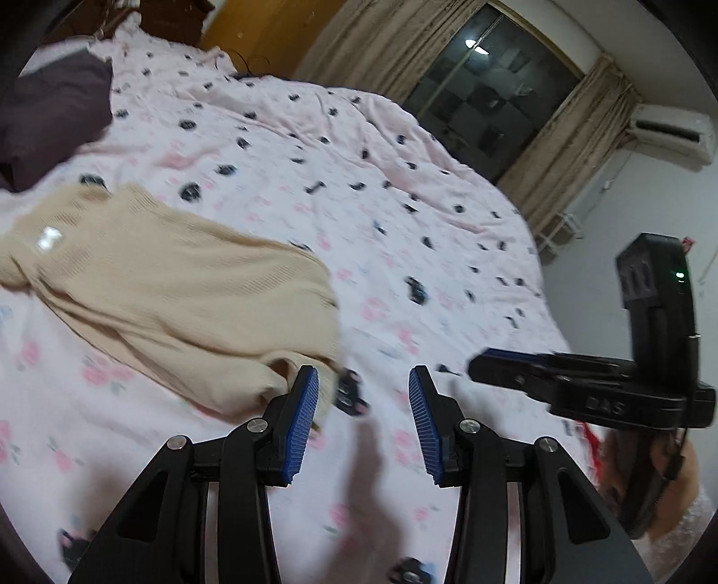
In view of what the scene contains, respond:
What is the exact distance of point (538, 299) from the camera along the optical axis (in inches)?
28.43

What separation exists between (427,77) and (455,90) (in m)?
0.22

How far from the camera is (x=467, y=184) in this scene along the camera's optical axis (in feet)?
2.44

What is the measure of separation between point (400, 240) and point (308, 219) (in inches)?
5.98

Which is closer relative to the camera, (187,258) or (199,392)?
(199,392)

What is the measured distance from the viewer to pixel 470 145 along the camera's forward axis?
1.70m

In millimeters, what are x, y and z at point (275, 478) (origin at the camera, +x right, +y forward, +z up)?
(-24, 64, -50)

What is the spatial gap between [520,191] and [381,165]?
5.327 feet

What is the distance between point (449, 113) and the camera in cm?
158.8

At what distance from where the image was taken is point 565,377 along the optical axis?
10.6 cm

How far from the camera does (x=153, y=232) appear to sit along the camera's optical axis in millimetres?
135

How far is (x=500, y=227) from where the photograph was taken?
727mm

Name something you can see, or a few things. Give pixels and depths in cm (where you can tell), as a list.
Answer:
- pink cat-print bedspread [404, 225]: 46.6 cm
- beige knit garment [180, 292]: 12.6 cm
- window [494, 77]

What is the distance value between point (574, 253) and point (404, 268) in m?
1.98

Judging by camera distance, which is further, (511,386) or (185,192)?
(185,192)

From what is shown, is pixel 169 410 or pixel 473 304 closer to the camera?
pixel 169 410

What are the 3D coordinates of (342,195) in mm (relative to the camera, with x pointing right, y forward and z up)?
(-28, 429, 178)

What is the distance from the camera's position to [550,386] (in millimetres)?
113
